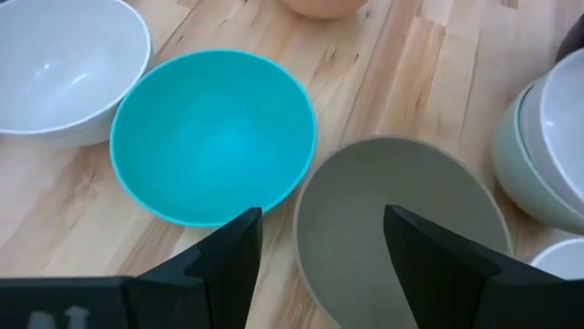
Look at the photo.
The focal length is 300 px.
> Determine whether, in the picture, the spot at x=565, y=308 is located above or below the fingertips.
below
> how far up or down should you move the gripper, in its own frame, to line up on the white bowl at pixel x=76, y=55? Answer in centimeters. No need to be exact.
up: 6 cm
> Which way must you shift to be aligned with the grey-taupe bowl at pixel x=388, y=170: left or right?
right
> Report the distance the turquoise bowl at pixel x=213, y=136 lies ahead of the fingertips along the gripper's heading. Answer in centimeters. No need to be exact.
18 cm
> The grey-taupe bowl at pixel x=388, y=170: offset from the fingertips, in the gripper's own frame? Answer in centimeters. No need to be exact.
right: 7 cm; down: 3 cm; forward: 14 cm
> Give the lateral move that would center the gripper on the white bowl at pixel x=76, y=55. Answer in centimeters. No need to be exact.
left: 23 cm
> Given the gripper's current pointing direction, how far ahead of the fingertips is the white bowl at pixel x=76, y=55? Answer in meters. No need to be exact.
0.21 m
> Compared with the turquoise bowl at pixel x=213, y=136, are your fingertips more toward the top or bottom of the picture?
bottom
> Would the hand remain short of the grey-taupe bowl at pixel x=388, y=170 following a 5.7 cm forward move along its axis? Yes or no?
yes
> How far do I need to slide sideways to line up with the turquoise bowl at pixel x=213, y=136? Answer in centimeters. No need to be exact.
left: 9 cm
